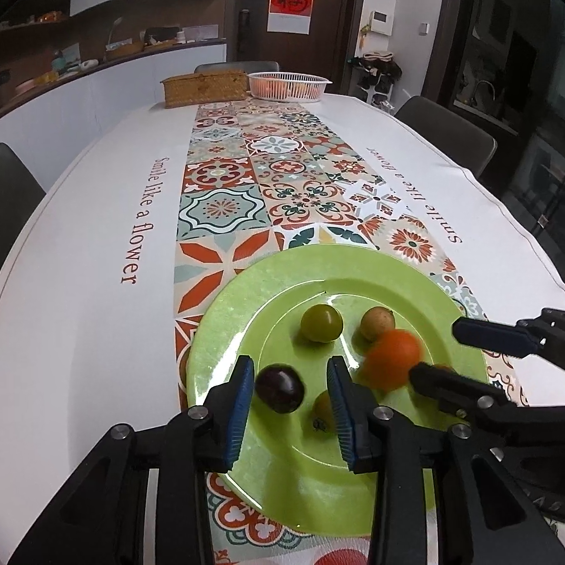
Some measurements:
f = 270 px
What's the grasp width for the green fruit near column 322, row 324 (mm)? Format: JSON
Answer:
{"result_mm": 29}
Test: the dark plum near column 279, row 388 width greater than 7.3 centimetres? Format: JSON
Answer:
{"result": false}
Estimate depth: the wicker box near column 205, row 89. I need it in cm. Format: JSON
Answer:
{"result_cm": 58.5}
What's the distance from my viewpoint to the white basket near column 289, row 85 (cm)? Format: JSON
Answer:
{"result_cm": 61.7}
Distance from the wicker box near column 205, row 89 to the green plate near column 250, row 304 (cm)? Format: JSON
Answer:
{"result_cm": 76.2}
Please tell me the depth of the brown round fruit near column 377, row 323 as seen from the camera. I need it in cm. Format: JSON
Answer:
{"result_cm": 17.6}
